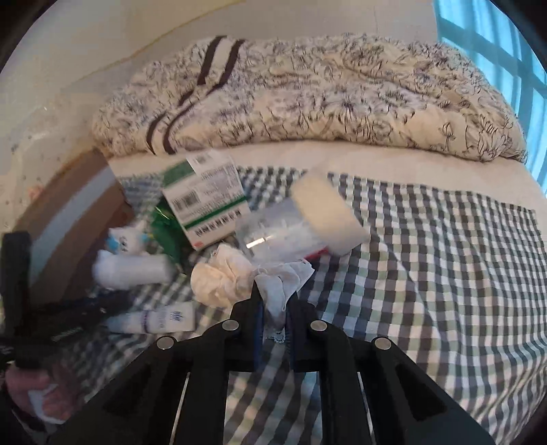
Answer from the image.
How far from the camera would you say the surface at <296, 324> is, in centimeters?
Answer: ~8.4 cm
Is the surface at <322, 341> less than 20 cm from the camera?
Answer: Yep
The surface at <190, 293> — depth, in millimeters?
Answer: ~199 mm
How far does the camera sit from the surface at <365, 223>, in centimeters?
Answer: ~21.2 cm
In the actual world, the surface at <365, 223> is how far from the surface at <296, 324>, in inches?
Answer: ~6.4 in
